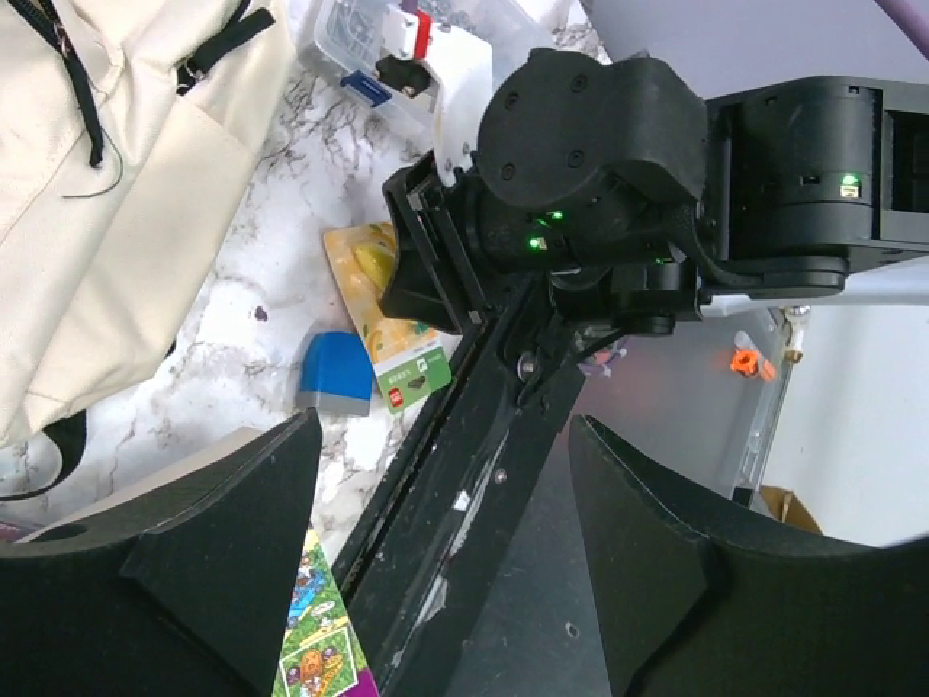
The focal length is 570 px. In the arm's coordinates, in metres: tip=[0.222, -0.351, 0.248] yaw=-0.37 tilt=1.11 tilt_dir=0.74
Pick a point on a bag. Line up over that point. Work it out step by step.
Bag: at (140, 102)
Where the gripper would land: (185, 405)
Offset right in the picture ≈ -0.037 m
Offset up in the picture ≈ 0.150 m
Picture right, in the arm's axes = (cos(yaw), sin(yaw)) = (cos(-0.37), sin(-0.37)) = (0.932, -0.362)
Picture up, in the arm's axes = (-sin(yaw), cos(yaw)) = (0.362, 0.932)
Move = offset right * picture right + offset up * picture up = -0.037 * (0.932, -0.362) + 0.150 * (0.362, 0.932) = (0.020, 0.153) m
Goal = tip + move = (0.222, -0.351) + (0.020, 0.153) = (0.242, -0.198) m
Length of the move = sqrt(0.020^2 + 0.153^2) = 0.154 m
Lined up to begin with (within 0.02 m)? 0.154 >= 0.02, so no
